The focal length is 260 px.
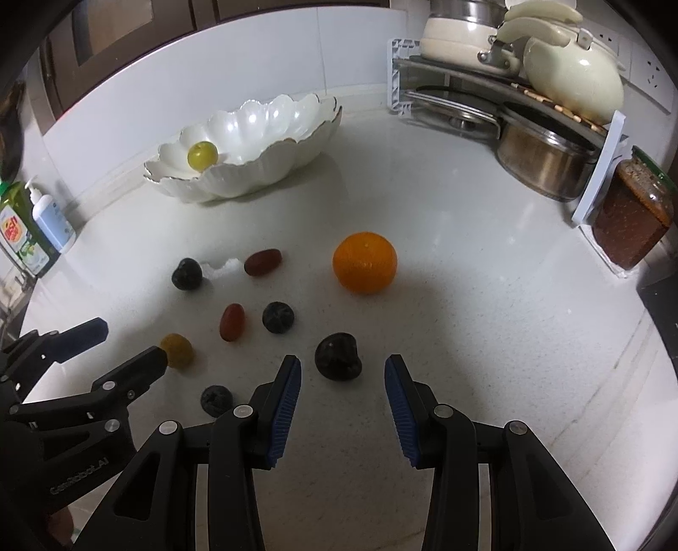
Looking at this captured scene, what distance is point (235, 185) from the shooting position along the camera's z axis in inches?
9.35

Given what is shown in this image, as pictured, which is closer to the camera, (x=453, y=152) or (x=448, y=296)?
(x=448, y=296)

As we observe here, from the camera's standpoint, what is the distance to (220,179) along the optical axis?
22.0cm

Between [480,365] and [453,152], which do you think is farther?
[453,152]

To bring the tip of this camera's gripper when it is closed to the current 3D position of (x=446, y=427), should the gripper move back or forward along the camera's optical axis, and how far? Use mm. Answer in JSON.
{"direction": "back", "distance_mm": 62}

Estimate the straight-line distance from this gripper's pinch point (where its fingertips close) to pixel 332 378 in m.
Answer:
0.03

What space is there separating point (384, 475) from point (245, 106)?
1.758 feet

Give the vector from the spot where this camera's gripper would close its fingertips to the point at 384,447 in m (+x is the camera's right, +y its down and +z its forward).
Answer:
(0.023, 0.055, 0.003)

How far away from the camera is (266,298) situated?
198mm

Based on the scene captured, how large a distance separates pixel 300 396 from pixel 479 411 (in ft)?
0.38

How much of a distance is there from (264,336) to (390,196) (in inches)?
7.53

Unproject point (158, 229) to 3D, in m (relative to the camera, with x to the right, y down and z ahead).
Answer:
(-0.240, -0.080, 0.272)

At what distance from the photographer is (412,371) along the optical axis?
15.8 cm

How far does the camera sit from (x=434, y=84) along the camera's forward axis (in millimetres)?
404

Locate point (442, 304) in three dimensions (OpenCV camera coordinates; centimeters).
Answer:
(7.4, 0.9, 18.5)

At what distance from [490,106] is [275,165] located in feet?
1.47

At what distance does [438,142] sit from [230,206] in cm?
32.9

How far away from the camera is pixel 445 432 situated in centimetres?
6.6

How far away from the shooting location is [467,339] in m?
0.17

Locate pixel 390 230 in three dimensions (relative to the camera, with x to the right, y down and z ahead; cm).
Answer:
(4.3, -5.6, 23.3)

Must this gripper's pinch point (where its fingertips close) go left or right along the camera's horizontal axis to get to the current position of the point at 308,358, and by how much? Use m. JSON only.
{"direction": "left", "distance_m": 0.024}

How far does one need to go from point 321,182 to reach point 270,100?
276mm

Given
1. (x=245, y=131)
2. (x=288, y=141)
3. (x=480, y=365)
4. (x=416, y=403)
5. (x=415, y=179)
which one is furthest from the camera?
(x=245, y=131)

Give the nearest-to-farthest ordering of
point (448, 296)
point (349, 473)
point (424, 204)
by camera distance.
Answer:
point (349, 473)
point (448, 296)
point (424, 204)

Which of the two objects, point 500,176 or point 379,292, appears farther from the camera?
point 500,176

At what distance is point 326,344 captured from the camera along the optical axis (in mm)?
151

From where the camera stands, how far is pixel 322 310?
0.19 meters
